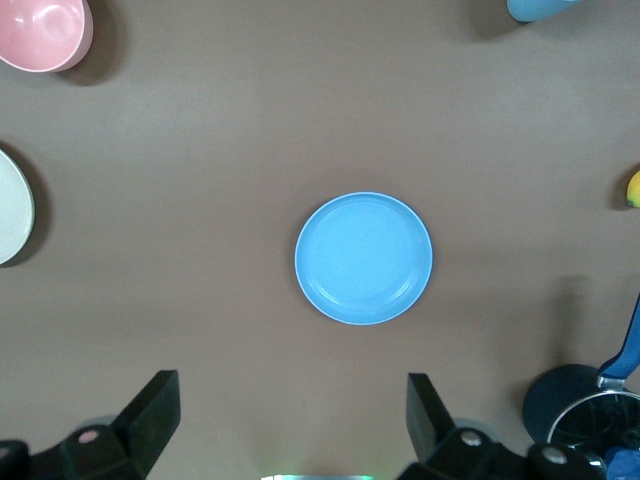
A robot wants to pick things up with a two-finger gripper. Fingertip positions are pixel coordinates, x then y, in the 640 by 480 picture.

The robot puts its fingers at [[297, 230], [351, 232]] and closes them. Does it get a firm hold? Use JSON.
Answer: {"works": false, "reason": "slips"}

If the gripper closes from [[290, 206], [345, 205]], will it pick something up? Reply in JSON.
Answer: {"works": false, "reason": "slips"}

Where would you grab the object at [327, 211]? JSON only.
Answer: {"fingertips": [[304, 299], [341, 259]]}

